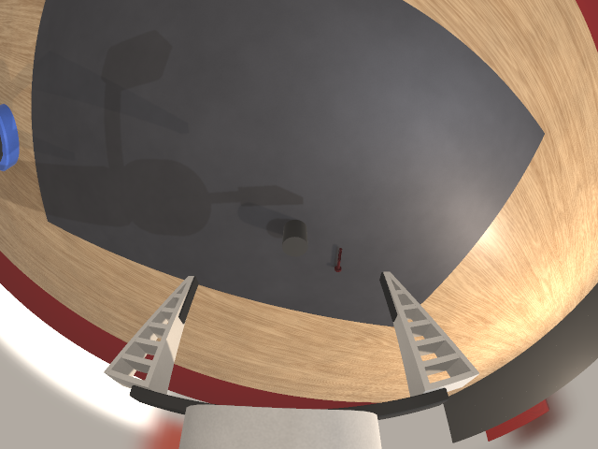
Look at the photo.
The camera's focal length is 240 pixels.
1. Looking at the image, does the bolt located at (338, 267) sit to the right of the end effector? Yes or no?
Yes.
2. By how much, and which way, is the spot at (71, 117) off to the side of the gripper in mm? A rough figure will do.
left: 207
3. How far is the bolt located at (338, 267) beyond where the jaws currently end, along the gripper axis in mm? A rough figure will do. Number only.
76
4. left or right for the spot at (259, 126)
left
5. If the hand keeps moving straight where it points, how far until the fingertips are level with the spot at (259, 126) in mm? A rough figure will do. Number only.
80
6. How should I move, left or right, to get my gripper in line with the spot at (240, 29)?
left
